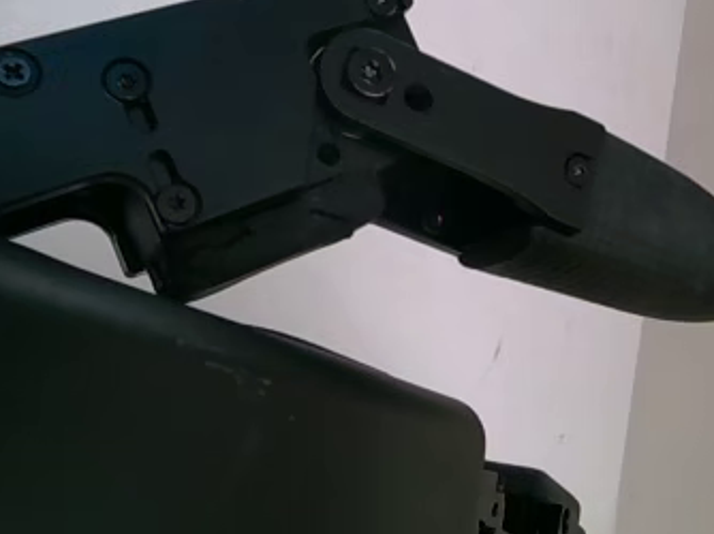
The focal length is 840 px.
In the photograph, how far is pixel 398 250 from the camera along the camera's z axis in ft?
1.094

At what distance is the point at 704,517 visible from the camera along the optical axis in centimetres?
50.4

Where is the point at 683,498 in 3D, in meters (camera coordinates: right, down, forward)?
(0.200, 0.142, 0.511)

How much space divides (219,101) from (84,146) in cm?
1.3

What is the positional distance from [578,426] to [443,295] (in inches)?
6.14

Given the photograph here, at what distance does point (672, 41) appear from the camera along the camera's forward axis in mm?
584

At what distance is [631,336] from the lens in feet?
1.728

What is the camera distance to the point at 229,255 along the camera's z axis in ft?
0.264

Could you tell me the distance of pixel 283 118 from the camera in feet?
0.261

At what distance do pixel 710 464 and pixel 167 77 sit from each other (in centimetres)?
51.2

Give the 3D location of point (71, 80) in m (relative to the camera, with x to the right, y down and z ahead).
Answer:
(-0.024, -0.016, 0.073)

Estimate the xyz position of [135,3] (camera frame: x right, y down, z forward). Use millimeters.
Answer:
(-60, -72, 228)

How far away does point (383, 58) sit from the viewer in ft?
0.271

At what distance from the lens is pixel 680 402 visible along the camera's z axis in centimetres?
52.9

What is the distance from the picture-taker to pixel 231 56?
7.9cm
